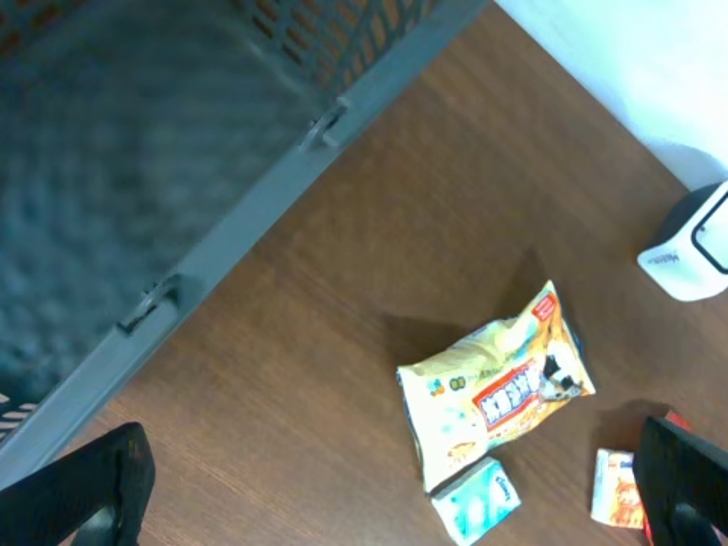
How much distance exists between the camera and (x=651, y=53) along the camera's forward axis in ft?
1.674

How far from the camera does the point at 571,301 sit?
549mm

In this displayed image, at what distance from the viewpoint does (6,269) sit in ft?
1.328

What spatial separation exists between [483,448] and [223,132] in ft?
1.253

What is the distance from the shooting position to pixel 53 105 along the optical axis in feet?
1.404

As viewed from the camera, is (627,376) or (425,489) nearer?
(425,489)

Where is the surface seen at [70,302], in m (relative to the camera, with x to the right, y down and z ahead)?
(-0.235, 0.024, 0.411)

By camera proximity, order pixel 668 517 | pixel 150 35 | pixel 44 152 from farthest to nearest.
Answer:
pixel 150 35, pixel 44 152, pixel 668 517

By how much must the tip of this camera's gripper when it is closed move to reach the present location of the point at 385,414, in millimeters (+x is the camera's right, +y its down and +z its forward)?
(17, 106, 390)

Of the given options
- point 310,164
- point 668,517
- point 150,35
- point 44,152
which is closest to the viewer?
point 668,517

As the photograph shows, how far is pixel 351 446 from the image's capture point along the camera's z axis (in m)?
0.474

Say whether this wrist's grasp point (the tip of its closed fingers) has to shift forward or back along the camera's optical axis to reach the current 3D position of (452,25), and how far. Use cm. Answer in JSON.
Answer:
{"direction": "forward", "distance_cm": 13.7}

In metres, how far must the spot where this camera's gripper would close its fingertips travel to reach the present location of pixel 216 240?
0.133

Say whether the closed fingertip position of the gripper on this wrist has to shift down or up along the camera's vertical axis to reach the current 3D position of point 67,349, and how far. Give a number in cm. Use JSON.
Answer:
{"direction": "down", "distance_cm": 2.7}

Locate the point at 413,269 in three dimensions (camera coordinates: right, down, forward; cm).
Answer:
(5.2, -0.4, 51.1)

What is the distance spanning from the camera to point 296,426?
0.465 meters

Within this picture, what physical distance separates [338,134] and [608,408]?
49.0 cm

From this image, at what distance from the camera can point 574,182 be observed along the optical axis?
571 millimetres

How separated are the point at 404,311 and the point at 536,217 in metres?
0.194

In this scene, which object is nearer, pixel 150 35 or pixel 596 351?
pixel 150 35

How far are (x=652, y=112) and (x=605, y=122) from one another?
0.053 meters

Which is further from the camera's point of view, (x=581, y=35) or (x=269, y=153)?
(x=581, y=35)

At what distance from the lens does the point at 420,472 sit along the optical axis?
48.5 cm

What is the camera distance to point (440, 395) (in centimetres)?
45.4

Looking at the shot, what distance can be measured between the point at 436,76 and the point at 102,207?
36.3 cm

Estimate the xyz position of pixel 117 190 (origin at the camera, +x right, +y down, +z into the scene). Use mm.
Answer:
(-208, -70, 431)

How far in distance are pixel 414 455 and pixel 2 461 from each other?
0.378 metres
